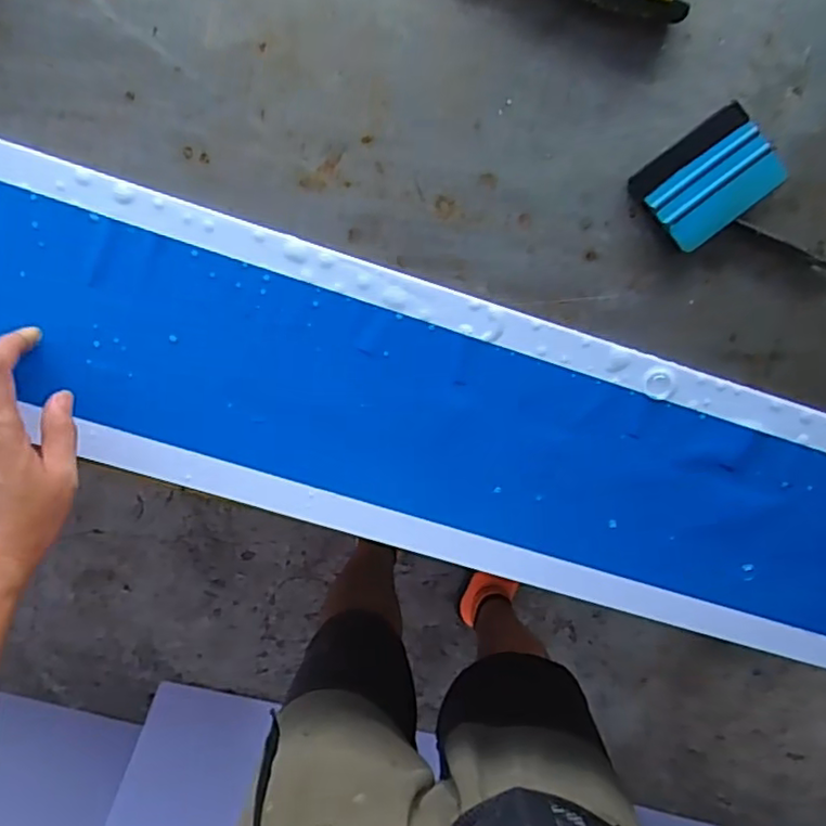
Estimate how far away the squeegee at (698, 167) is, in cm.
48.9
